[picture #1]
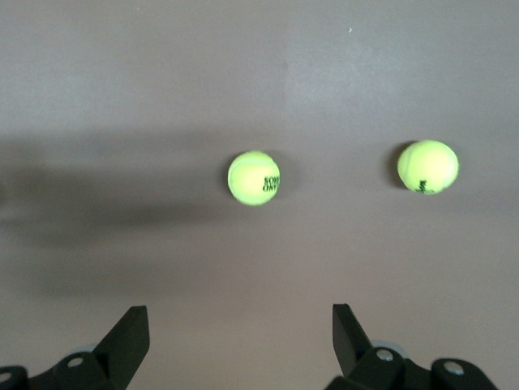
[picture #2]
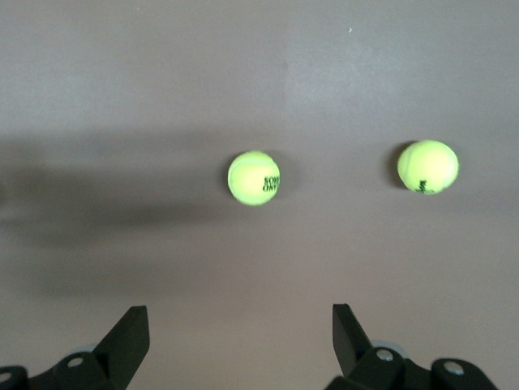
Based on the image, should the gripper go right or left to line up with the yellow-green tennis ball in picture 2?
right
